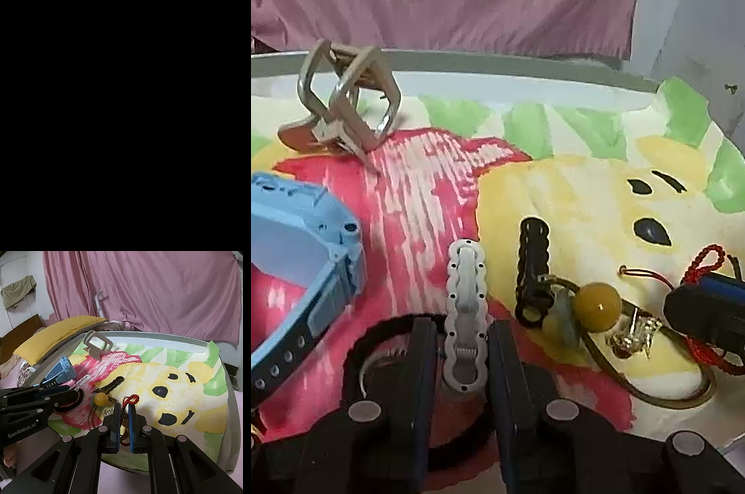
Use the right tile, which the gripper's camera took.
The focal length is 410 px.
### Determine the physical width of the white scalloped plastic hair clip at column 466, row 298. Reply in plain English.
Probably around 0.5 inches.

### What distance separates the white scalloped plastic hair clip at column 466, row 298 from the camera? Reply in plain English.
Looks like 5.2 inches.

